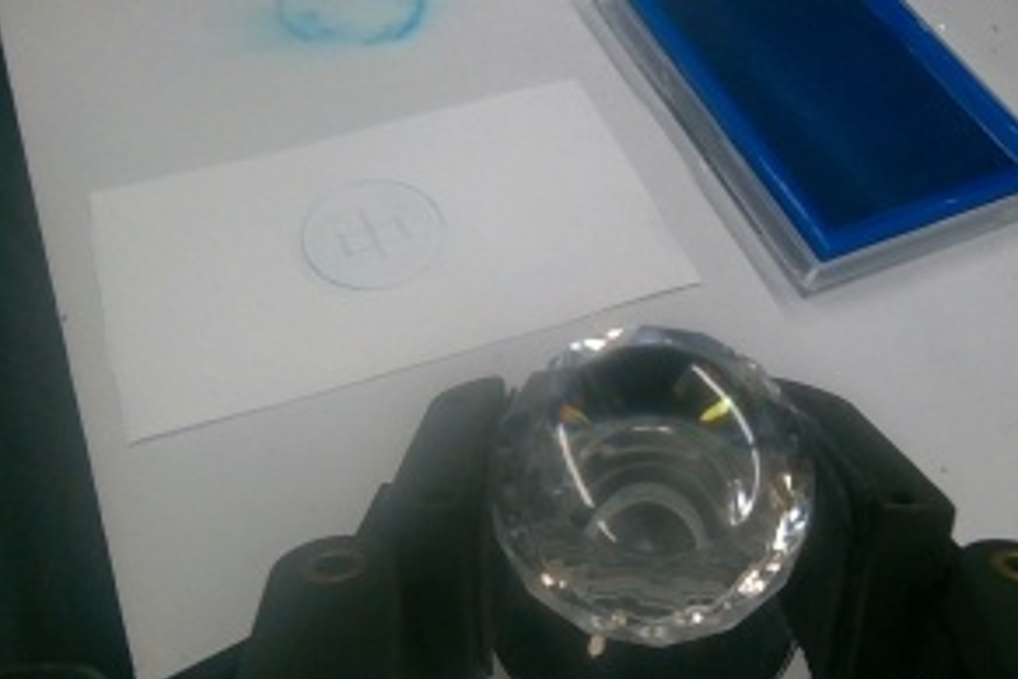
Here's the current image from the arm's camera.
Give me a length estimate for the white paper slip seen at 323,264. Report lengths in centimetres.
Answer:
14.8 cm.
